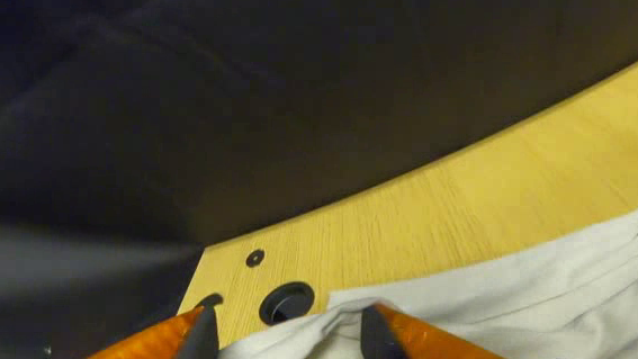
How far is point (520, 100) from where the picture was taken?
It's about 29.5cm away.
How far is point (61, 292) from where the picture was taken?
It's about 35.3cm away.
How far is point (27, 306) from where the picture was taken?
It's about 32.7cm away.
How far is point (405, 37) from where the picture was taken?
It's about 23.2cm away.
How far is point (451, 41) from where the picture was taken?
It's about 23.7cm away.
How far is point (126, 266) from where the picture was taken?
It's about 39.4cm away.
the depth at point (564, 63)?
Its depth is about 26.4cm.
